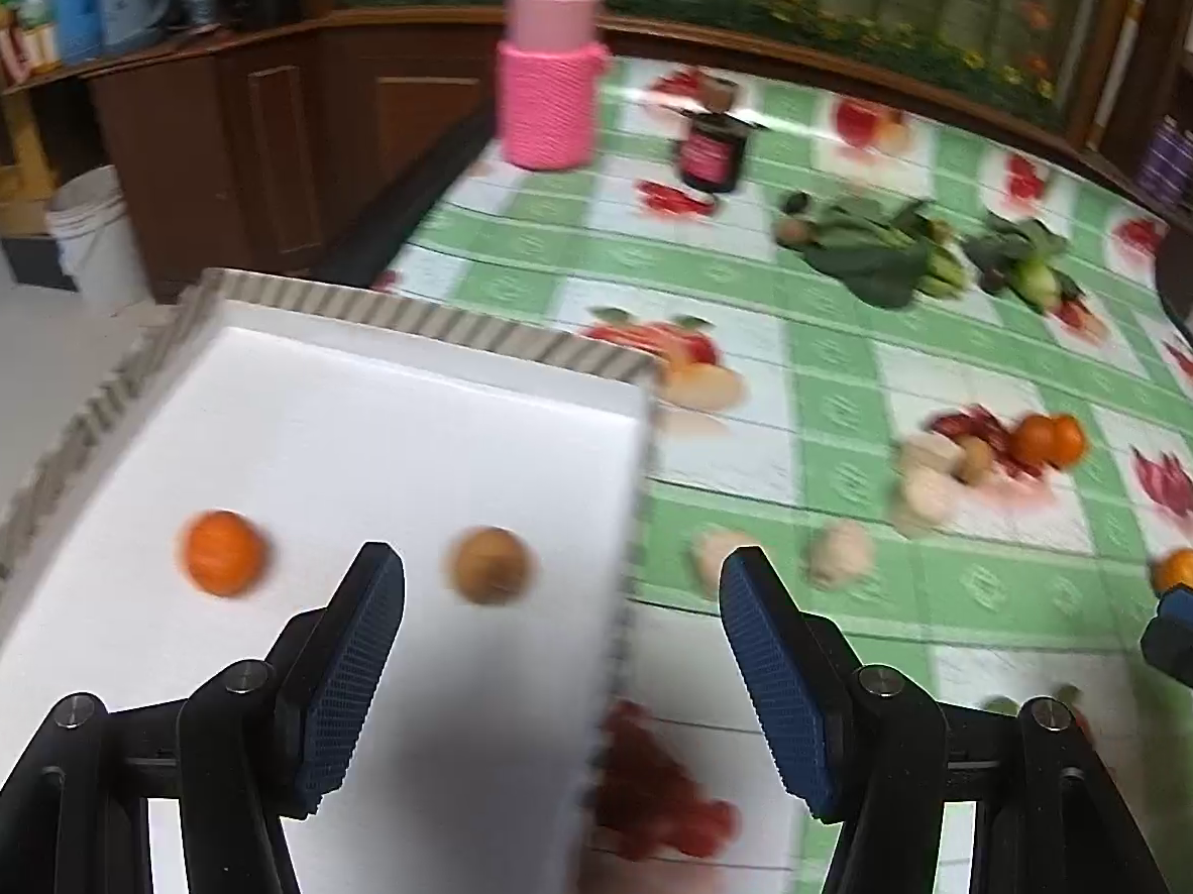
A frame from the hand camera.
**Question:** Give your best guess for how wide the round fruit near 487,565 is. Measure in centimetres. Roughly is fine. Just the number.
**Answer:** 3

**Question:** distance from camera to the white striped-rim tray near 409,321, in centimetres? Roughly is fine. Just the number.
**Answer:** 28

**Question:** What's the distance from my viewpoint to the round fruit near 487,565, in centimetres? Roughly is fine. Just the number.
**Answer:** 21

